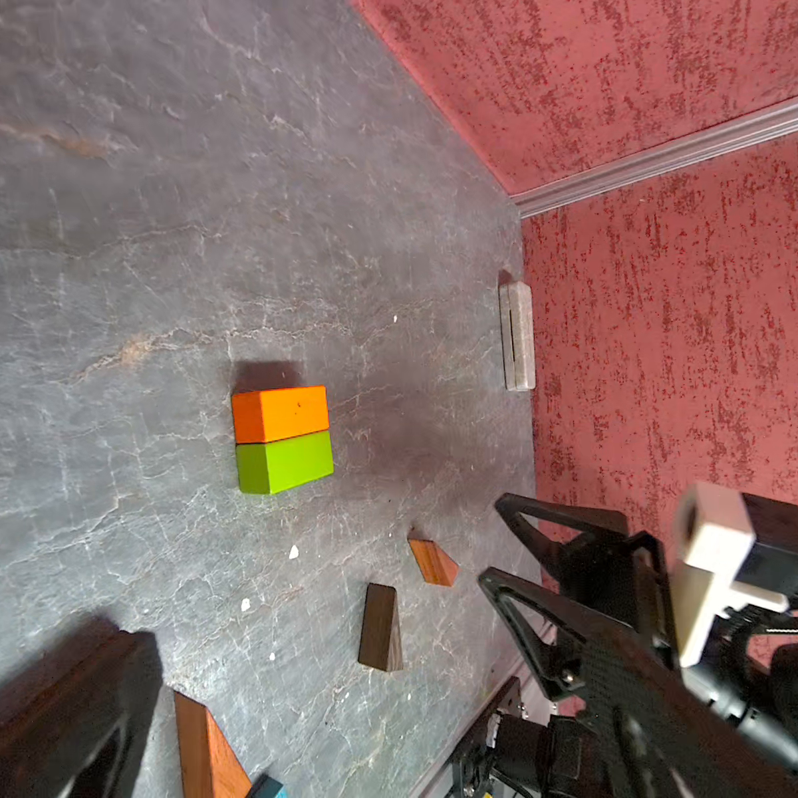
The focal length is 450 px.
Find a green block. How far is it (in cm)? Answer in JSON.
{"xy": [282, 463], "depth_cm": 28.5}
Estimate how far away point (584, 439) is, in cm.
81.0
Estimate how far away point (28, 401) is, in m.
0.202
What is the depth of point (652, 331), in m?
0.759
